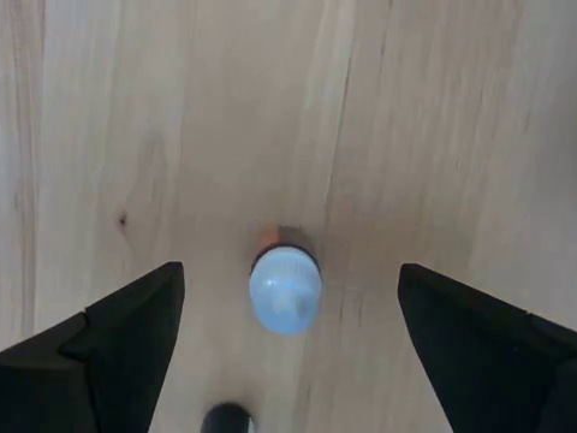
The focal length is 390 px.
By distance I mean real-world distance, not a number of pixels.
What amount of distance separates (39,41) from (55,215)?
0.055m

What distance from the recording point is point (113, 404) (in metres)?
0.065

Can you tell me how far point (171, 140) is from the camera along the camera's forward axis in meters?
0.120

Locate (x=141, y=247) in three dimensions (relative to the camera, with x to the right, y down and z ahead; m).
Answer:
(-0.049, 0.010, 0.126)

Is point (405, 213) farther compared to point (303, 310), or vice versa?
point (405, 213)

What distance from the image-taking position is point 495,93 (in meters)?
0.119

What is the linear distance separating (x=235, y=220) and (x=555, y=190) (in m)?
0.098

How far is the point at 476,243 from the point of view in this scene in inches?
4.97

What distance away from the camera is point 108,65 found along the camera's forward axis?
0.383ft

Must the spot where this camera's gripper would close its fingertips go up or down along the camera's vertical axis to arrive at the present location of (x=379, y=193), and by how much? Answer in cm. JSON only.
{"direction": "up", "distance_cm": 2.5}

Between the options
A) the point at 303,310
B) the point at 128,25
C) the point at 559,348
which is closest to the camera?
the point at 559,348

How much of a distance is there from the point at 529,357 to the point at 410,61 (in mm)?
86

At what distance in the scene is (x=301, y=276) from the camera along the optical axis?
92mm

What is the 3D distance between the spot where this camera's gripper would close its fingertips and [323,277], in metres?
0.020

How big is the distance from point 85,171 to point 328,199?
7.9 centimetres

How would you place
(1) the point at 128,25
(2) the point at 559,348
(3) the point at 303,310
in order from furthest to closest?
(1) the point at 128,25, (3) the point at 303,310, (2) the point at 559,348

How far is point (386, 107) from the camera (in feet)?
0.392

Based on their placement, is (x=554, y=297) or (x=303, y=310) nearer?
(x=303, y=310)

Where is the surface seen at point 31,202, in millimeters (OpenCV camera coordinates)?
(-85, -5, 123)

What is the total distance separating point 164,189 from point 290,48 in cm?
5.8

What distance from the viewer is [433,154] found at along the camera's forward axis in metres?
0.122

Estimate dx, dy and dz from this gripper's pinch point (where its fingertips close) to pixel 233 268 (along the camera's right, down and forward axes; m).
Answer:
(-0.020, -0.001, 0.017)

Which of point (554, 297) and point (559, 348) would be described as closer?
point (559, 348)

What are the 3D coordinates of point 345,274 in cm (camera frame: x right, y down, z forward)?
(1.8, 1.9, 12.8)

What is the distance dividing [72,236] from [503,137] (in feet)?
0.457

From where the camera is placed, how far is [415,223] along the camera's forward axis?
12.5 centimetres

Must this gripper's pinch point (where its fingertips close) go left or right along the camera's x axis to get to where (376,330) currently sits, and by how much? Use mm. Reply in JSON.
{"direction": "right", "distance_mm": 26}
